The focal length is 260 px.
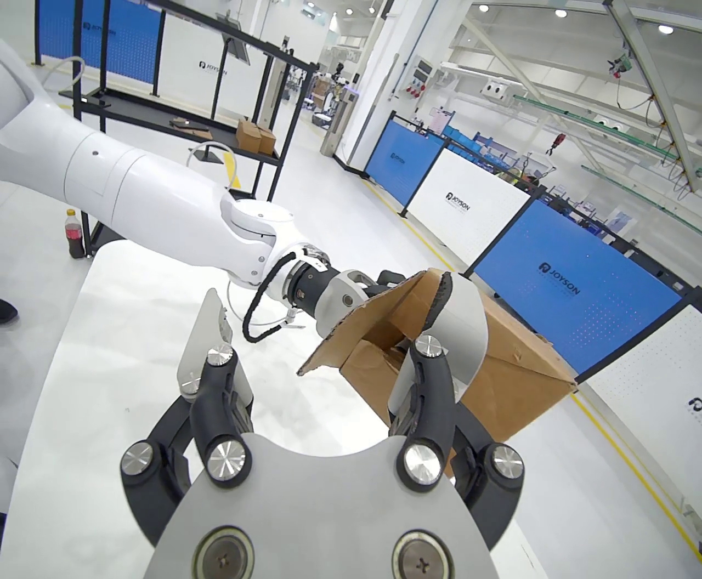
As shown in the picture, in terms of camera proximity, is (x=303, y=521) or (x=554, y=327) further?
(x=554, y=327)

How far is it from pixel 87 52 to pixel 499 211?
14.727 ft

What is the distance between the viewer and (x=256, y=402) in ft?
1.176

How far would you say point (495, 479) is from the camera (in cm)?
6.6

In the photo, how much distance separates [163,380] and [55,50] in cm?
428.3

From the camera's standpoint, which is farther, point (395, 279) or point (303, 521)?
point (395, 279)

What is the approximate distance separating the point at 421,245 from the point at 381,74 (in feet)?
7.369

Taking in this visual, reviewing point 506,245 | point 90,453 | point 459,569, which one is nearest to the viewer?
point 459,569

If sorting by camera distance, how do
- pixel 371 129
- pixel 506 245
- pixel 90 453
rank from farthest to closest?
pixel 371 129, pixel 506 245, pixel 90 453

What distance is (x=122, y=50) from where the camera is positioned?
2599 mm

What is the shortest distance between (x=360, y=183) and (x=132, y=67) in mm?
2849

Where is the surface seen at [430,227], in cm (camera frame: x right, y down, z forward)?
(108.1, -62.5, 302.3)

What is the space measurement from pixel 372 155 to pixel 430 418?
4216mm

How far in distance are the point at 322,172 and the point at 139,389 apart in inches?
134.88

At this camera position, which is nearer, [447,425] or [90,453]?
[447,425]

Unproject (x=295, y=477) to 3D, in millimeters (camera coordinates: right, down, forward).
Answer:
(-9, 42, 57)

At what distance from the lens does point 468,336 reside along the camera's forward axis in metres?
0.087

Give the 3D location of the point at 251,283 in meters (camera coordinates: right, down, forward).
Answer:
(-0.100, 0.002, 0.316)

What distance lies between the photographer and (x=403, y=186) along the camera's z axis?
3.360 m

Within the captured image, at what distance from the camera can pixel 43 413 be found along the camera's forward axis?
257 mm

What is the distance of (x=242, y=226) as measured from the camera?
0.293 meters

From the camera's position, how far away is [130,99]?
104.7 cm

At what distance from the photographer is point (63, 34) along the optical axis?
2.413m
